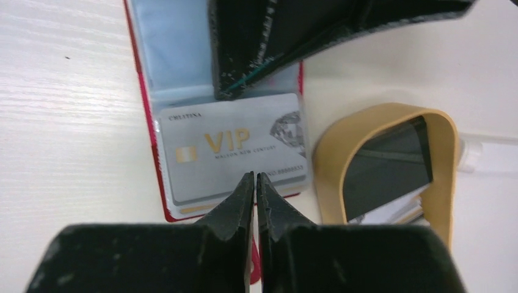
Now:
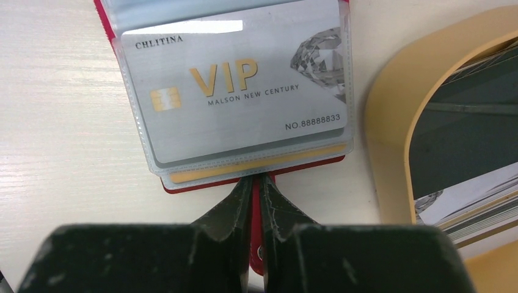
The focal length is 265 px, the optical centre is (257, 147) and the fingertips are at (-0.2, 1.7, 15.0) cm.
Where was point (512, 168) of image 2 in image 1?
[403, 199]
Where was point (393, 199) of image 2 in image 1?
[334, 222]
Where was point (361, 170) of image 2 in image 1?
[312, 203]
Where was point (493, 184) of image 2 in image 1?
[395, 210]
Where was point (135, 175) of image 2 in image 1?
[143, 209]
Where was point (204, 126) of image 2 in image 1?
[211, 174]
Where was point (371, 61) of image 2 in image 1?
[316, 130]
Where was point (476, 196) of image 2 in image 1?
[386, 219]
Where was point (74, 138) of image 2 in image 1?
[98, 179]
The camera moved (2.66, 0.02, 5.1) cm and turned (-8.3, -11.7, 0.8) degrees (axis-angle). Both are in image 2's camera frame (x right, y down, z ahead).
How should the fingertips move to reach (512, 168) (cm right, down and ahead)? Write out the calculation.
Match in image 1: (403, 199)
Lens distortion: small
Without the rotation = (403, 199) rotated by (8.3, 11.7, -0.8) degrees = (480, 162)
Shift in x = 480 − 512 = -32 px
Pixels from centre = 480 − 257 = 223 px
Depth = (focal length × move right − pixels from centre × move ahead) ÷ shift = (265 × 2.66 − 223 × 5.1) ÷ (-32) = (704.9 − 1137.3) ÷ (-32) = -432.4 ÷ (-32) = 13.5 cm
Right of the camera = (x − centre x) × depth ÷ focal length = (512 − 257) × 13.5 ÷ 265 = 13.0 cm
Down from the camera = (y − centre y) × depth ÷ focal length = (168 − 147) × 13.5 ÷ 265 = 1.1 cm
From the fingertips = (right, down, depth) − fingertips = (13.0, 1.1, 13.5) − (-0.2, 1.7, 15.0) = (13.2, -0.6, -1.5) cm
Would the fingertips close on that exact spot? no
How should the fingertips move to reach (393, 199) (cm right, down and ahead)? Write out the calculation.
Match in image 1: (334, 222)
Lens distortion: small
Without the rotation = (334, 222) rotated by (8.3, 11.7, -0.8) degrees = (395, 185)
Shift in y = 185 − 199 = -14 px
Pixels from centre = 185 − 147 = 38 px
Depth = (focal length × move down − pixels from centre × move ahead) ÷ shift = (265 × 0.02 − 38 × 5.1) ÷ (-14) = (5.3 − 193.8) ÷ (-14) = -188.5 ÷ (-14) = 13.5 cm
Right of the camera = (x − centre x) × depth ÷ focal length = (393 − 257) × 13.5 ÷ 265 = 6.9 cm
Down from the camera = (y − centre y) × depth ÷ focal length = (199 − 147) × 13.5 ÷ 265 = 2.6 cm
From the fingertips = (right, down, depth) − fingertips = (6.9, 2.6, 13.5) − (-0.2, 1.7, 15.0) = (7.1, 0.9, -1.5) cm
Would the fingertips close on that exact spot? no
